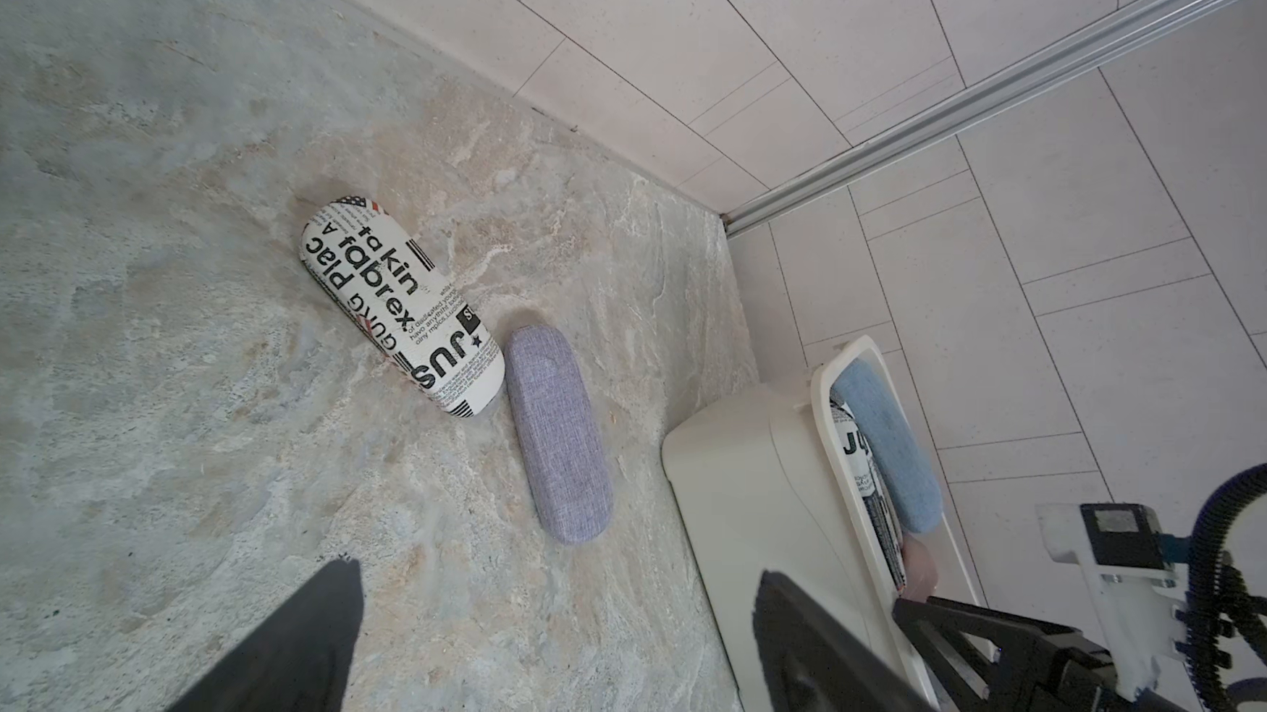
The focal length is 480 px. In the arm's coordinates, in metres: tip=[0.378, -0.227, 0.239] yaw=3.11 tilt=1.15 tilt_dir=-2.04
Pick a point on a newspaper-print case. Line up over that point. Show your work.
Newspaper-print case: pixel (392, 303)
Spot straight below the gripper: (253, 580)
Error right in the picture ≈ 0.031 m
Error up in the picture ≈ 0.141 m
Picture right, in the arm's axes = (cos(yaw), sin(yaw)) = (cos(3.11), sin(3.11)) = (-1.000, 0.032)
Picture up, in the arm's axes = (-sin(yaw), cos(yaw)) = (-0.032, -1.000)
Move = error right × picture right + error up × picture up = 0.031 × (-1.000, 0.032) + 0.141 × (-0.032, -1.000) = (-0.036, -0.140) m
Target = tip + move = (0.378, -0.227) + (-0.036, -0.140) = (0.342, -0.367) m
Length of the move = √((-0.036)² + (-0.140)²) = 0.145 m
Already lined up (within 0.02 m)? 0.145 ≥ 0.02, so no
